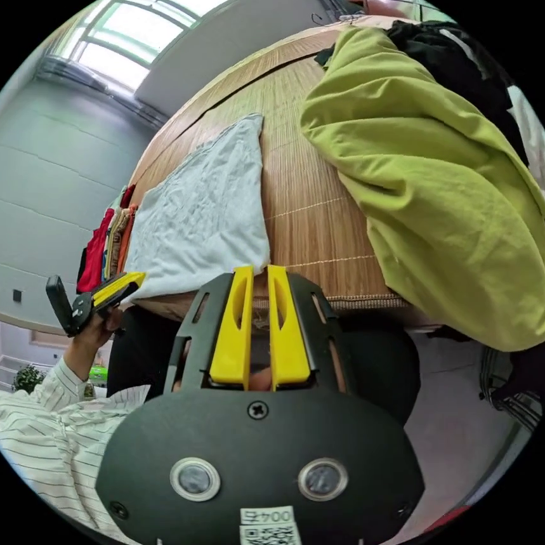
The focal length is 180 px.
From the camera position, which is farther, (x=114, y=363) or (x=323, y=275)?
(x=114, y=363)

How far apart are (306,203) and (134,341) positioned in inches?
20.44

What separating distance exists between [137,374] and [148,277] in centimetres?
24.6

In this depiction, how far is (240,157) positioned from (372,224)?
0.248 m

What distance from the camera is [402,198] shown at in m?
0.091

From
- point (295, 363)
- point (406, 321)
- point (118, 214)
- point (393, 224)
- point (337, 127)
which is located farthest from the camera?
point (118, 214)

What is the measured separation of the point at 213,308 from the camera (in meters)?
0.084

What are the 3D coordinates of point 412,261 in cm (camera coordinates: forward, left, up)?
(10.4, -9.9, 0.8)

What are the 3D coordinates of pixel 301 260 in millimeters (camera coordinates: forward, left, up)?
(187, -31, 13)

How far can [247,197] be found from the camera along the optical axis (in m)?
0.230

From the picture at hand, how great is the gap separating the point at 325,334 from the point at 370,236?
0.370ft

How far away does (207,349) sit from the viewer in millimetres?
65

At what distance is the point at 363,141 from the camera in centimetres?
12.3

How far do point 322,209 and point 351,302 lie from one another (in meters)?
0.103

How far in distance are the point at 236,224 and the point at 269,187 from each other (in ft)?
0.243

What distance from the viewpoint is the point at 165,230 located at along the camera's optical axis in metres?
0.361

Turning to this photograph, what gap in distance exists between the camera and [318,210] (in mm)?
188

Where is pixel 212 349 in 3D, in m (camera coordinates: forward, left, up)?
(0.066, 0.024, -0.031)

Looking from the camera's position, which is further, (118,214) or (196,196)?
(118,214)

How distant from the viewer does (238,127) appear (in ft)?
0.966

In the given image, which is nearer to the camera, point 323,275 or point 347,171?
point 347,171

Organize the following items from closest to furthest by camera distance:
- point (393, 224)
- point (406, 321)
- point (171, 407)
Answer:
point (171, 407) < point (393, 224) < point (406, 321)

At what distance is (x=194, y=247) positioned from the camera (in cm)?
27.9
